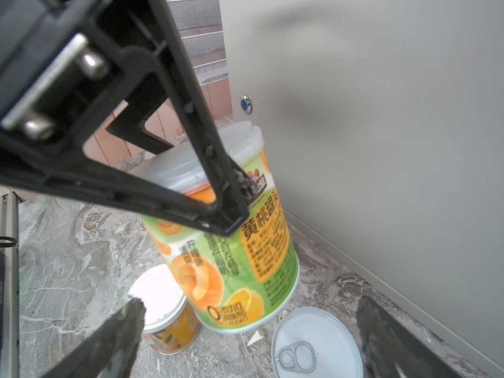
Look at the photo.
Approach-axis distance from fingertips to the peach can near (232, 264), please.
For the fingertips to be even with the peach can near (232, 264), the arm must advance 0.012 m.
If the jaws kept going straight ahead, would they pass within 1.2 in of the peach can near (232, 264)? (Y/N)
Y
